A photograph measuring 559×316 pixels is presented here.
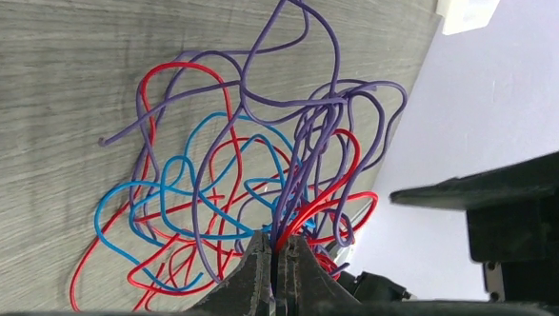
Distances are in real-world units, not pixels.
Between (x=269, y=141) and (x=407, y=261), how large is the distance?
0.702 metres

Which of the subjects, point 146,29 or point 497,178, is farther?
point 497,178

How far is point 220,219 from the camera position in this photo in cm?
29.9

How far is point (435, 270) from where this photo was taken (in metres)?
0.882

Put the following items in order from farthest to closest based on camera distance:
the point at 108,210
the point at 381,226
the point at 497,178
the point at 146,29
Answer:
1. the point at 381,226
2. the point at 497,178
3. the point at 108,210
4. the point at 146,29

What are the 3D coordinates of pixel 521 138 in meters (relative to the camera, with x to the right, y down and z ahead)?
(0.452, -0.036, 0.758)

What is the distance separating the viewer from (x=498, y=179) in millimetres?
232

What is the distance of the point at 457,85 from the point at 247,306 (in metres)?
0.815

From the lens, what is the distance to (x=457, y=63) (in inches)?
30.96

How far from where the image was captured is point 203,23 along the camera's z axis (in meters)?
0.205

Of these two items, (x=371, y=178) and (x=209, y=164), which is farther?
(x=371, y=178)

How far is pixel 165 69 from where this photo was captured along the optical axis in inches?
7.57

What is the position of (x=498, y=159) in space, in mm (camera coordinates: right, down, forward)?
(422, 3, 782)

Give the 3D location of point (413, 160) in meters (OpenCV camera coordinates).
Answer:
(0.282, 0.006, 0.860)

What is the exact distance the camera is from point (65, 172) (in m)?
0.169

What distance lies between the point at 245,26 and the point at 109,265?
0.493ft

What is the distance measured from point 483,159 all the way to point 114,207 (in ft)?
2.501

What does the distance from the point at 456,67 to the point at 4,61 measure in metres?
0.795

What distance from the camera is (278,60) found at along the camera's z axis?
28.6cm

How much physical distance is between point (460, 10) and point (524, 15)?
190 mm

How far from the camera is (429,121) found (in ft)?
2.724

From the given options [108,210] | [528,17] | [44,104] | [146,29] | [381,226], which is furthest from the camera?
[381,226]

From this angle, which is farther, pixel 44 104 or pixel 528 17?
pixel 528 17
